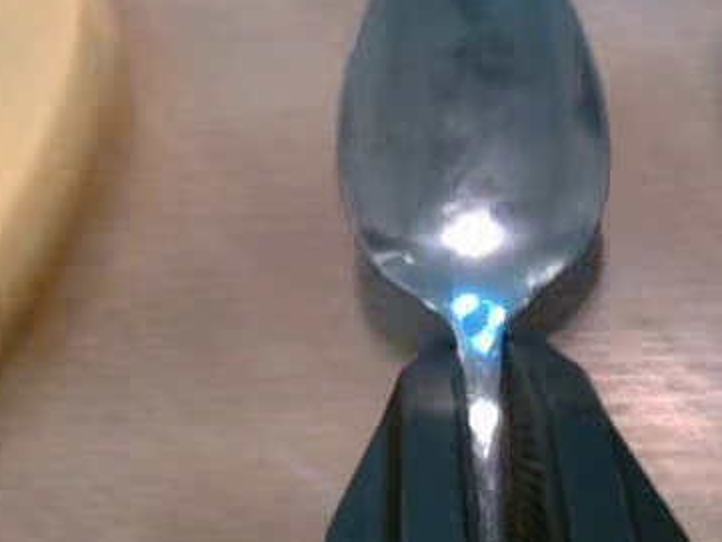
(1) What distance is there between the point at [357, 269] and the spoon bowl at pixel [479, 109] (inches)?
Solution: 1.2in.
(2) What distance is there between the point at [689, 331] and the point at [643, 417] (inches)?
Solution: 0.6in.
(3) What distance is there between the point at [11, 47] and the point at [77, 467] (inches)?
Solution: 3.6in.
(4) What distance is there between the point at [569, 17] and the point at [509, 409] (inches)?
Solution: 2.4in.
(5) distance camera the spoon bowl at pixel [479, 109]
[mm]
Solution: 113mm.
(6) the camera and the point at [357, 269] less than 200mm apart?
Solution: Yes.
